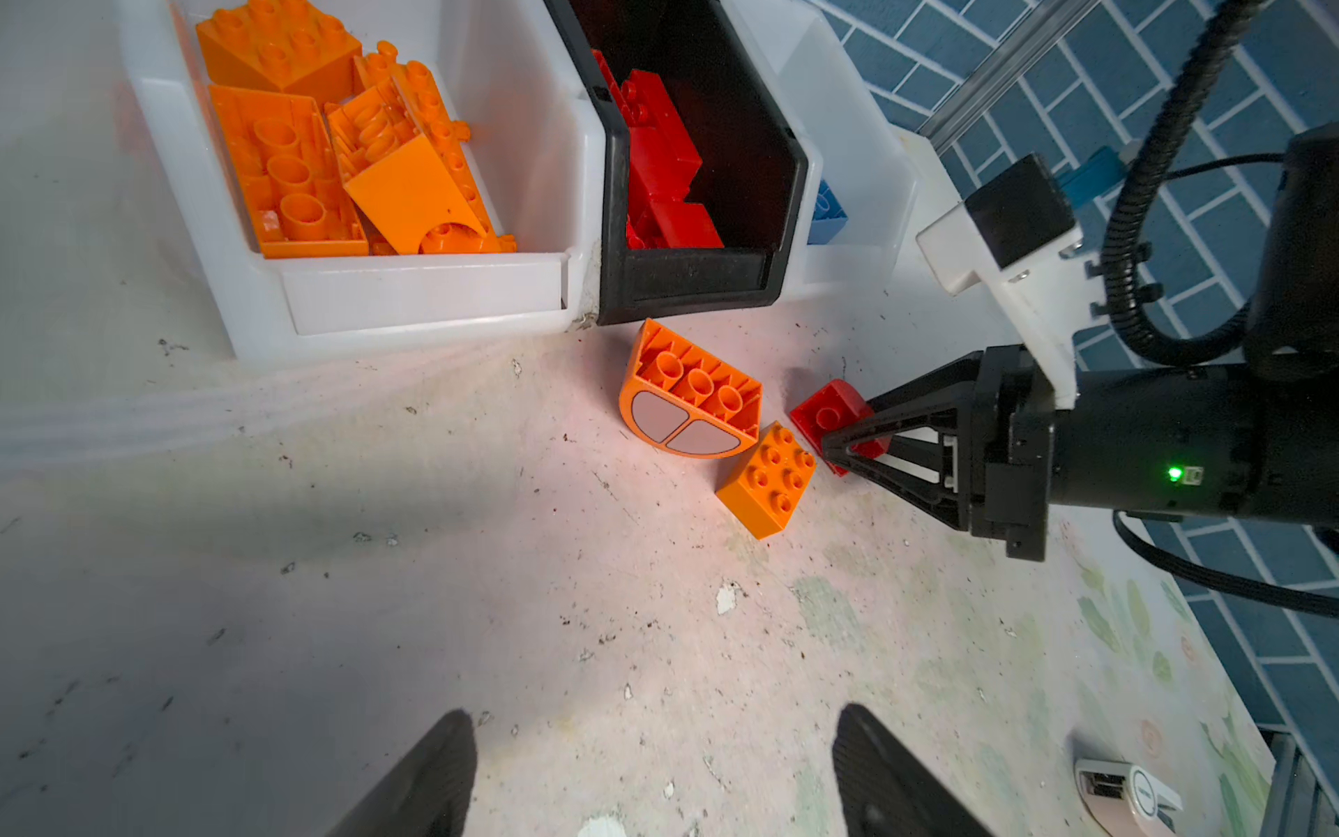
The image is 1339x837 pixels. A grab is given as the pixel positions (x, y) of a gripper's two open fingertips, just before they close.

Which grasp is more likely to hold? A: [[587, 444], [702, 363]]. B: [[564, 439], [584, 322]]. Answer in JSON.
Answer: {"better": "A", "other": "slips"}

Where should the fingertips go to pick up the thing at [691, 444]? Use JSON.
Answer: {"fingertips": [[593, 366], [737, 456]]}

